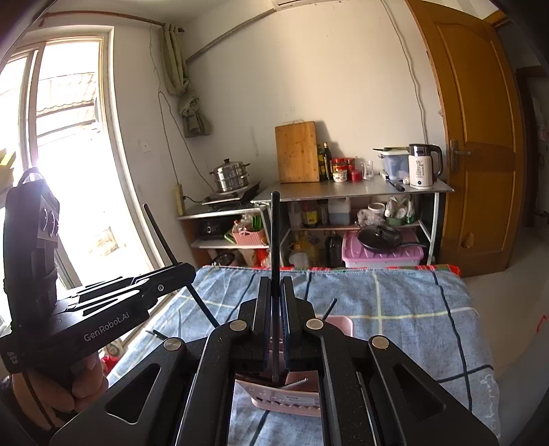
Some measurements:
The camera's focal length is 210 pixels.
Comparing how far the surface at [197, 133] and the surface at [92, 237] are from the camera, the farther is the surface at [92, 237].
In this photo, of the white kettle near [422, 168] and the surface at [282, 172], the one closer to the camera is the white kettle near [422, 168].
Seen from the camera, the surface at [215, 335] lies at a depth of 0.07 m.
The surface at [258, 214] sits 1.39 m from the camera.
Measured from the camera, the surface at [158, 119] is 1.26 m away.
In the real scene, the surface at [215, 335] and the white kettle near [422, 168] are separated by 1.18 m, point to point.
